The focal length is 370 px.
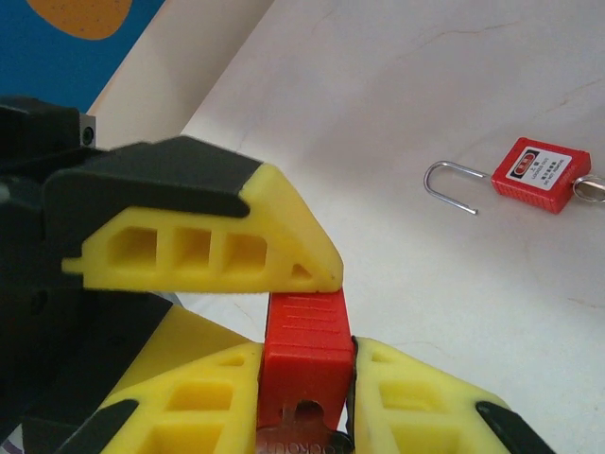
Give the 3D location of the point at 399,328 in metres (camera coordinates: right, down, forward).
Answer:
(0.074, 0.076, 0.278)

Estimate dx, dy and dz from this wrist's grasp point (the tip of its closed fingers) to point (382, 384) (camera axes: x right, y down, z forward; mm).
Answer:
(14, -4, -23)

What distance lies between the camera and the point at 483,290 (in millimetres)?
253

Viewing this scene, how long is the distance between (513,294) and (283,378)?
0.219 m

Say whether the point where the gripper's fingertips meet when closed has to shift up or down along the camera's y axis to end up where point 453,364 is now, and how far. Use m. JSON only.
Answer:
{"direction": "down", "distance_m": 0.058}

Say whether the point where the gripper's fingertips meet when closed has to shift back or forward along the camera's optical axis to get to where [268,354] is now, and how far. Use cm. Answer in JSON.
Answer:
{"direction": "back", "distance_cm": 1.8}

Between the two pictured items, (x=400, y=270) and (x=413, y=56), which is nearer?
(x=400, y=270)

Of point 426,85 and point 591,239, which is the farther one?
point 426,85

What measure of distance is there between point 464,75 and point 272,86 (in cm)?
28.5

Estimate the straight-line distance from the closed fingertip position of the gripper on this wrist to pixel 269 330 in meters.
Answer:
0.018

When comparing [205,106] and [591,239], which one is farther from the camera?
[205,106]

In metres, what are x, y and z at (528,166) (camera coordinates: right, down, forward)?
(0.154, -0.041, 0.249)

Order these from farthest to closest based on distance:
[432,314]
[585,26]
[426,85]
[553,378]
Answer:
[426,85] → [585,26] → [432,314] → [553,378]

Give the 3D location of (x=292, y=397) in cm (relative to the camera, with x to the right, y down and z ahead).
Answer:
(-0.2, 3.6, 7.8)

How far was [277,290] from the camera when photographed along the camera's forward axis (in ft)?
0.303

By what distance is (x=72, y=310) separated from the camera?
11.2cm

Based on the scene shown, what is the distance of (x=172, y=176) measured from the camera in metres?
0.079

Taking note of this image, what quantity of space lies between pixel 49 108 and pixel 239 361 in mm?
78

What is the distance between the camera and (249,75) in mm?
602

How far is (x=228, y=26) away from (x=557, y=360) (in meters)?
0.714

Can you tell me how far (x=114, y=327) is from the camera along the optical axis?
4.93 inches

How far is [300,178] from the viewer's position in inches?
16.47

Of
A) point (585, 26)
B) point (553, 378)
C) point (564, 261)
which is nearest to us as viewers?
point (553, 378)

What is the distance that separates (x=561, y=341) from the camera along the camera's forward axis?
216mm

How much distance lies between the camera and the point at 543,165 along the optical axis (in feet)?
0.800

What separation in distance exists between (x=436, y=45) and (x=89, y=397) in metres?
0.413
